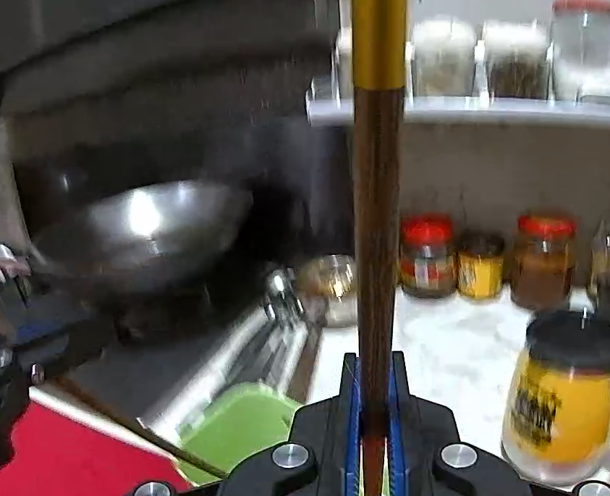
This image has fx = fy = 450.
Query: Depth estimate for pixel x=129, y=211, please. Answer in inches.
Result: About 30.0 in.
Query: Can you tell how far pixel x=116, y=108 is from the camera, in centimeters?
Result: About 81.0 cm.
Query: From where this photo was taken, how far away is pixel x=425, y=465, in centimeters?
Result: Close to 7.4 cm.
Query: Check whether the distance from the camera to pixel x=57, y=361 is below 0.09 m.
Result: no
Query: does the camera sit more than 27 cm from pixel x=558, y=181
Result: yes
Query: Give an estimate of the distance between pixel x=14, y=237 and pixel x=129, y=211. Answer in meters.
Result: I'd say 0.672 m.
